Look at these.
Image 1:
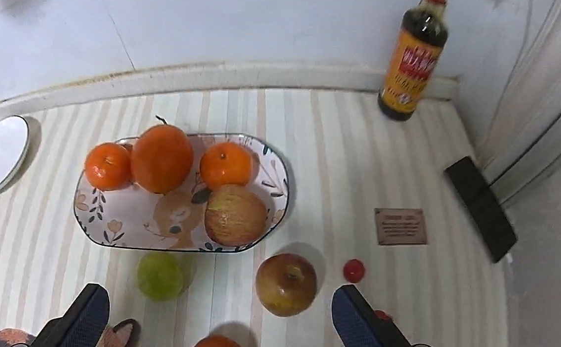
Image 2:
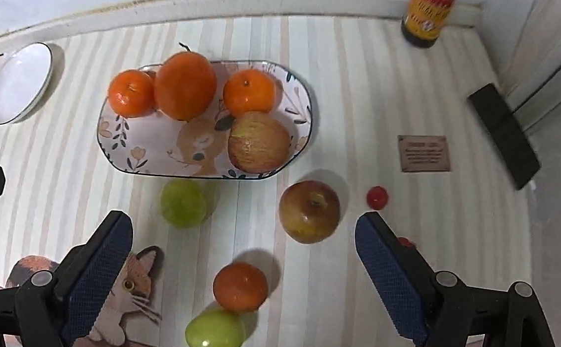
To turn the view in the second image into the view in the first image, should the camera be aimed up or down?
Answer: Up
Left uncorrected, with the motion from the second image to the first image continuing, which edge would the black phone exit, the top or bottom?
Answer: Bottom
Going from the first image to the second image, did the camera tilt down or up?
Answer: Down
